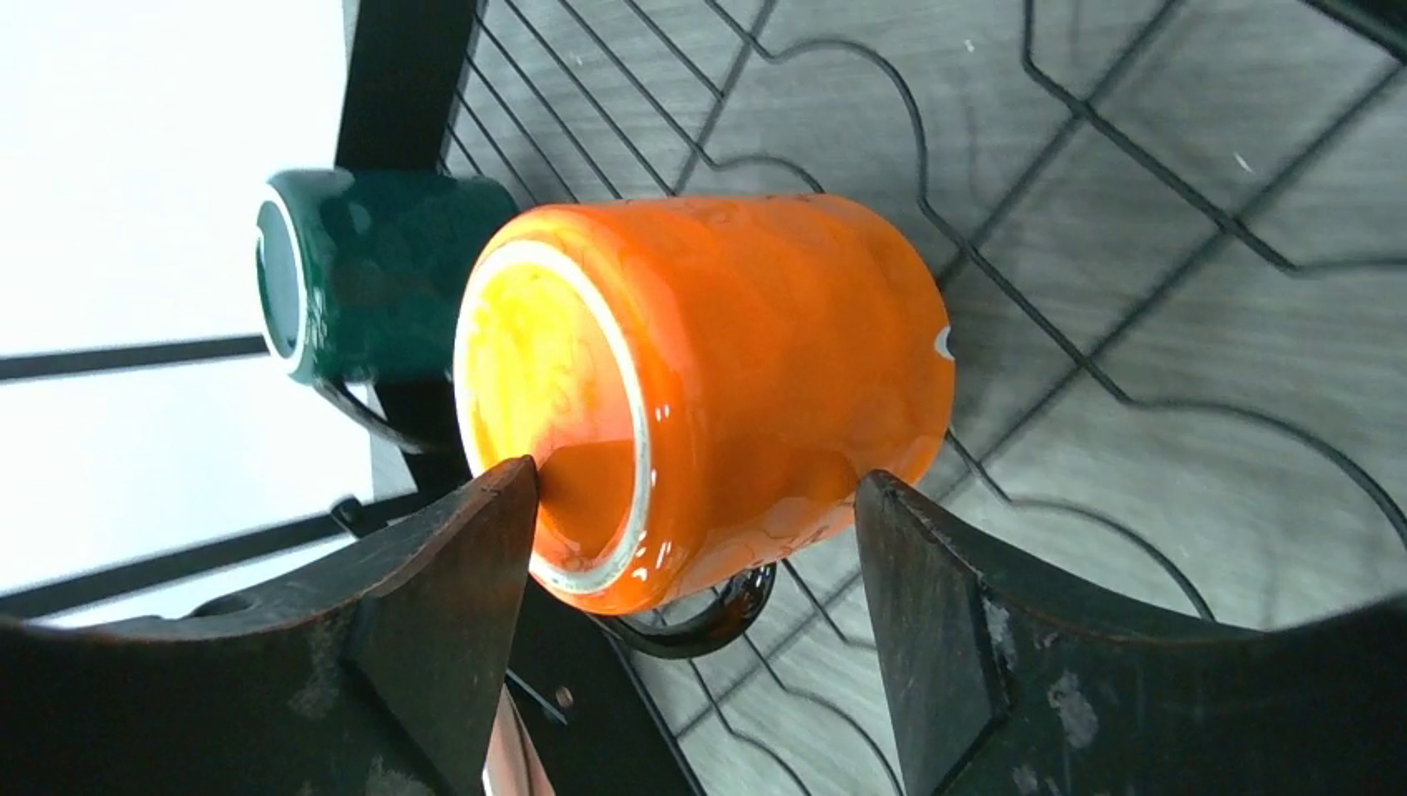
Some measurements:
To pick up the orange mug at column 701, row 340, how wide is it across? Roughly 11.2 centimetres.
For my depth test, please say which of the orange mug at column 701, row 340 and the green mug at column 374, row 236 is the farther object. The green mug.
